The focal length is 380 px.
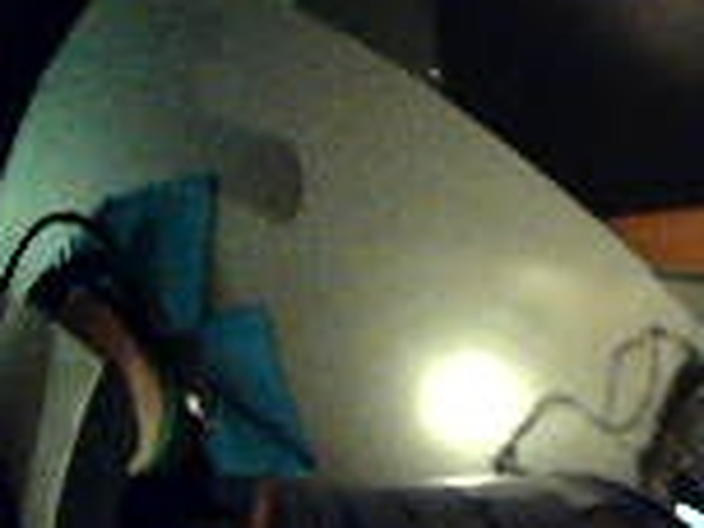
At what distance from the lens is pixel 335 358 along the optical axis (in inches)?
15.98

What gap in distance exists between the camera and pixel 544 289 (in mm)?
425

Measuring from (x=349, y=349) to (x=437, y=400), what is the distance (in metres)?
0.115

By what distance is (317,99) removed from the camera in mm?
422

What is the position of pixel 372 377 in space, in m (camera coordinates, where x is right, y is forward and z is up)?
(0.018, 0.407, -0.119)

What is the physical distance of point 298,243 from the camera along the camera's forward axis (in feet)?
1.352

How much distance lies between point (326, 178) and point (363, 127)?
0.223 ft

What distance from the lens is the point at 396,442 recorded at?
1.318 ft

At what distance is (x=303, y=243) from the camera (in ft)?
1.353

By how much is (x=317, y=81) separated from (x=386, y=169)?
0.445ft

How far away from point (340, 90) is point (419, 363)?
1.038ft

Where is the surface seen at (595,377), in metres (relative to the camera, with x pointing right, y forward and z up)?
(0.319, 0.420, -0.154)

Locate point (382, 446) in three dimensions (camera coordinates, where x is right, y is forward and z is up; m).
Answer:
(0.020, 0.400, -0.198)

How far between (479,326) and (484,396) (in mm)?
84

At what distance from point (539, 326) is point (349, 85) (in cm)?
37.0

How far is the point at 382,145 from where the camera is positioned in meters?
0.422

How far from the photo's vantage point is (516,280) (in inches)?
16.61

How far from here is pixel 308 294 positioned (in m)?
0.410
